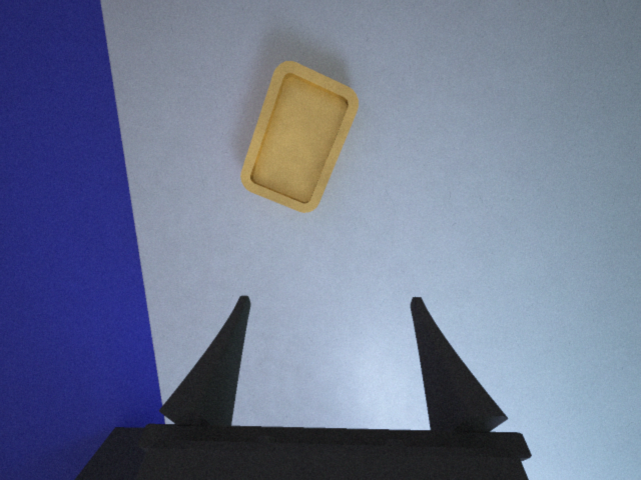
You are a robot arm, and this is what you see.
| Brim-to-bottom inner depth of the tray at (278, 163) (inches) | 0.4 in |
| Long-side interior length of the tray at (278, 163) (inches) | 3.5 in |
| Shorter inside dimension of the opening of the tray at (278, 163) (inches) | 2.1 in |
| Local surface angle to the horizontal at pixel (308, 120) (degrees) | 0° |
